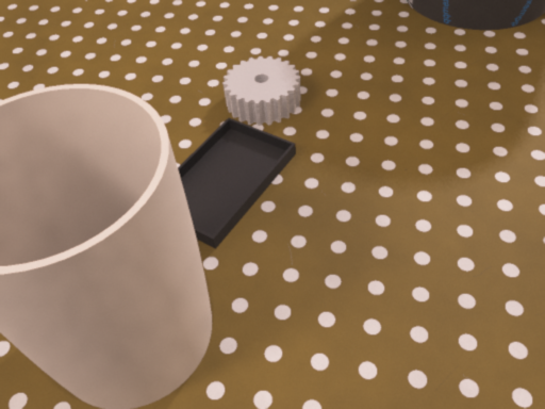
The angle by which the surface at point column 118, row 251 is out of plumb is 0 degrees.
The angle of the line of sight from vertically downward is 41 degrees.
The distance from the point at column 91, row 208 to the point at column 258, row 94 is 15.0 centimetres.
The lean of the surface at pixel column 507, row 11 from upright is 15 degrees.
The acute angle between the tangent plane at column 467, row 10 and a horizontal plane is 76 degrees.
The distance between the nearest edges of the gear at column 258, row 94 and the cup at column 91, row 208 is 12.3 centimetres.
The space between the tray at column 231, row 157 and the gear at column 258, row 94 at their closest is 0.9 centimetres.
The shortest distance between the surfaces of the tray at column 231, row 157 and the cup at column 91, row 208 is 2.1 centimetres.
